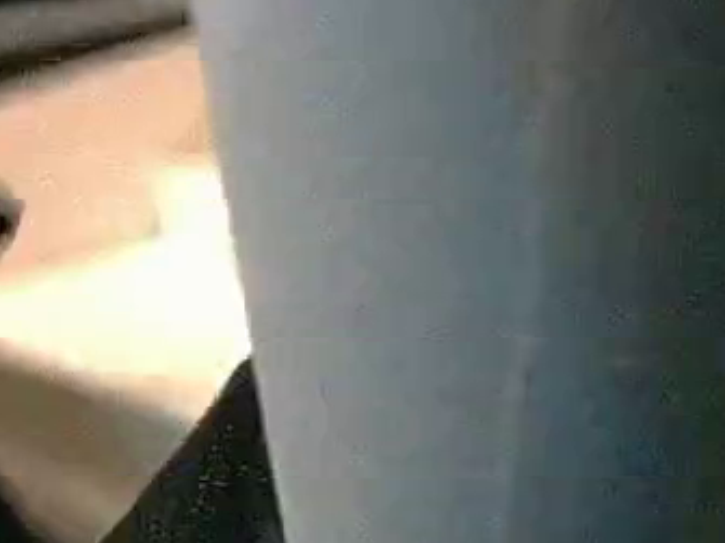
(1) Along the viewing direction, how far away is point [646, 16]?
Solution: roughly 3.7 cm
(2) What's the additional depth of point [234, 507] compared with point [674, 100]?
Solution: roughly 4.1 cm
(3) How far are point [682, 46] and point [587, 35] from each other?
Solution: roughly 0.4 cm
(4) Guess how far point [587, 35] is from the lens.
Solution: roughly 3.9 cm
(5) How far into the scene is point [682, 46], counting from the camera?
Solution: roughly 3.8 cm
